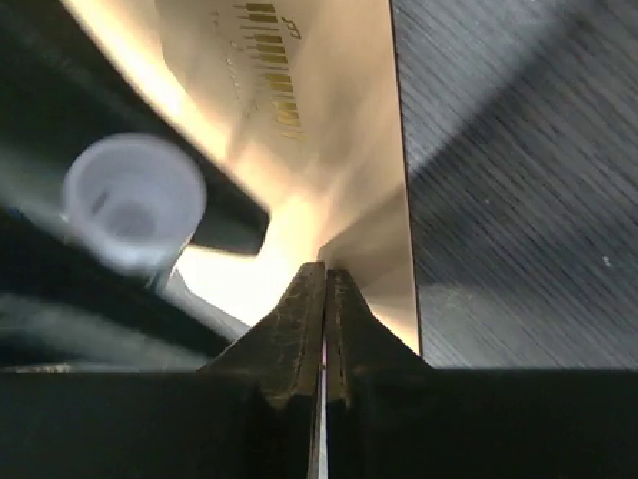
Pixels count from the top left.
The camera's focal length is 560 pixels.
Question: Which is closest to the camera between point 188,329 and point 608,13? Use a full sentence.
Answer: Comparing point 188,329 and point 608,13, the smaller distance from the camera belongs to point 608,13.

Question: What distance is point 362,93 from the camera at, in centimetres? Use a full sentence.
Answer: Measured from the camera, point 362,93 is 10.4 cm away.

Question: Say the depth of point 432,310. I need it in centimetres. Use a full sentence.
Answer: Point 432,310 lies at roughly 13.4 cm from the camera.

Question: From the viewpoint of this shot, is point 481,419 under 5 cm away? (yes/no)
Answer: yes

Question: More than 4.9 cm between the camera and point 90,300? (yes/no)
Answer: yes

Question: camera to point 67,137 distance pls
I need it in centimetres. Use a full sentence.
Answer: Point 67,137 sits 8.6 cm from the camera.

